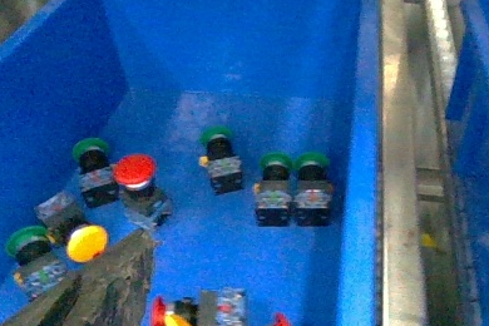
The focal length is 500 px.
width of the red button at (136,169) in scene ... 1.6 inches
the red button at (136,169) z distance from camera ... 20.2 inches
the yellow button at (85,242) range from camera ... 18.6 inches
